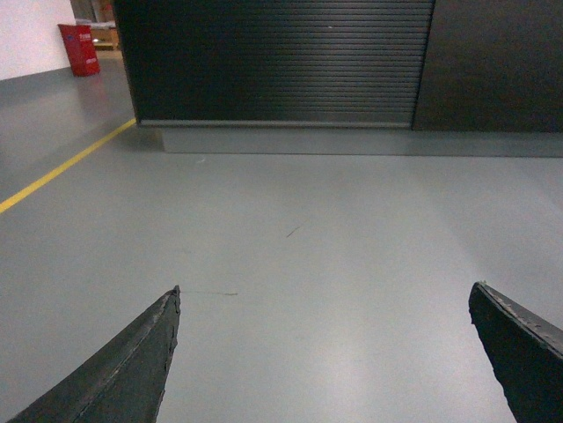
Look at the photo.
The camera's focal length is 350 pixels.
what is distance of the checkout located at (281,62) to the camera 1.53 meters
does point (62,394) sit closer to the lens than point (330,98) does yes
camera to point (407,51) distance pls 1.51 meters
What's the depth of point (106,359) in this frame? 0.07 meters
Estimate how far from the lens point (323,59) is. 1.55 meters
